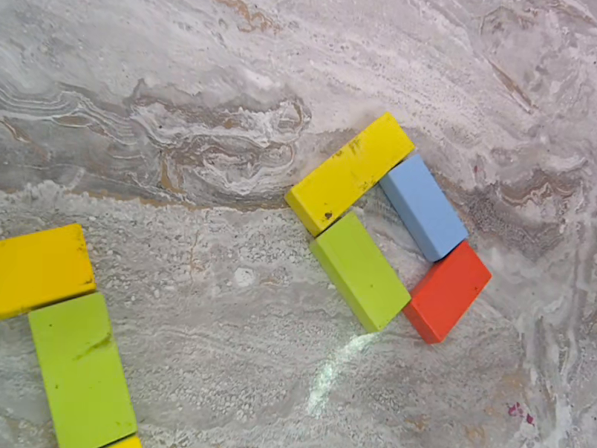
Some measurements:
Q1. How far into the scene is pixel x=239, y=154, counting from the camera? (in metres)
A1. 0.293 metres.

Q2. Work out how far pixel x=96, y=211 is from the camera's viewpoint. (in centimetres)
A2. Somewhere near 25.9 centimetres.

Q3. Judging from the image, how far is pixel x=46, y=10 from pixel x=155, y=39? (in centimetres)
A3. It's about 5.5 centimetres.

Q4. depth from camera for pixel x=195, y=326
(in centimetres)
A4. 25.9 centimetres from the camera.

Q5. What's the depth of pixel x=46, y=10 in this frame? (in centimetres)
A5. About 27.8 centimetres from the camera.

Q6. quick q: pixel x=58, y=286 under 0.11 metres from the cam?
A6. No.

